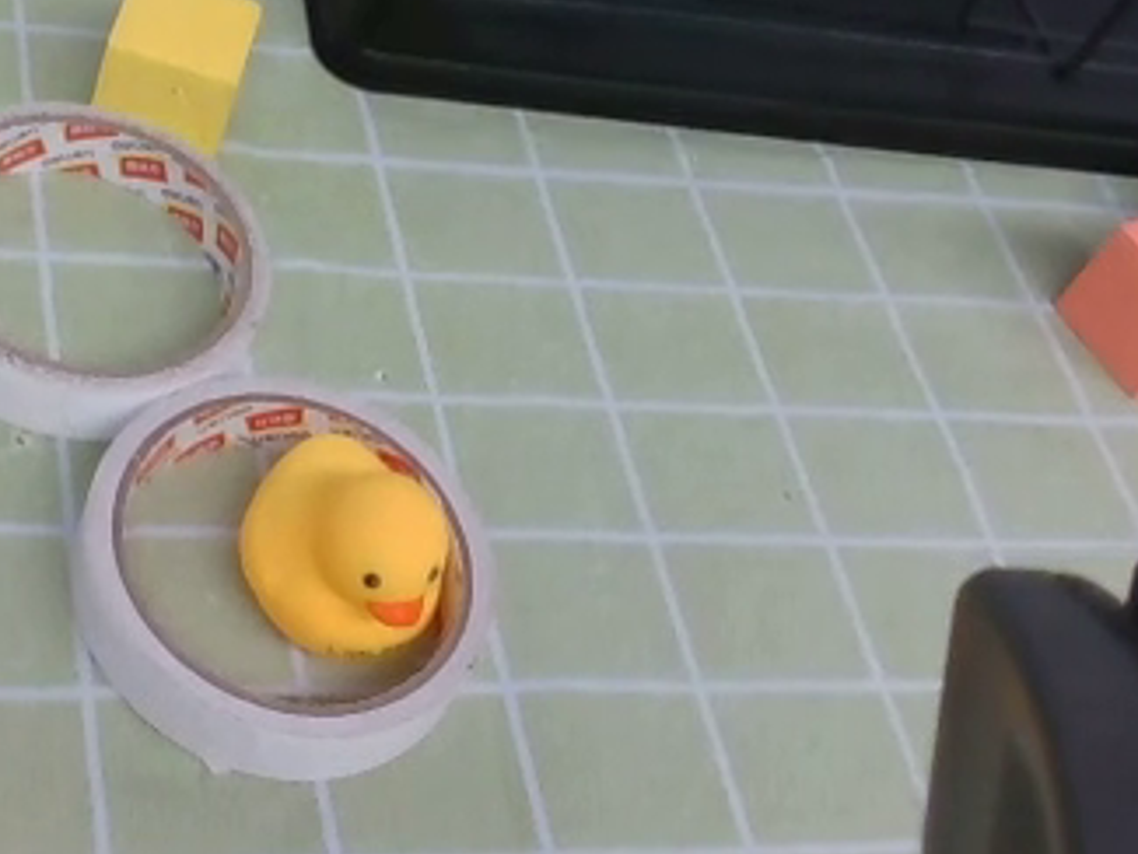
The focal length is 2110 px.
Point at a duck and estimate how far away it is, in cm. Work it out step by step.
Location: (344, 537)
Edges: (299, 647), (391, 462)
Span in pixels = sqrt((391 - 299)^2 + (647 - 462)^2) = 207 px
Real span ≈ 4.5 cm
Depth = focal length * real span / span in pixels = 2110 * 4.5 / 207 = 45.9 cm
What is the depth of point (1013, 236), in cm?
64.0
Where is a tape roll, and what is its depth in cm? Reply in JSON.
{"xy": [15, 386], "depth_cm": 48.5}
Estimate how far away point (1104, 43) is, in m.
0.66
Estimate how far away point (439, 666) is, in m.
0.46
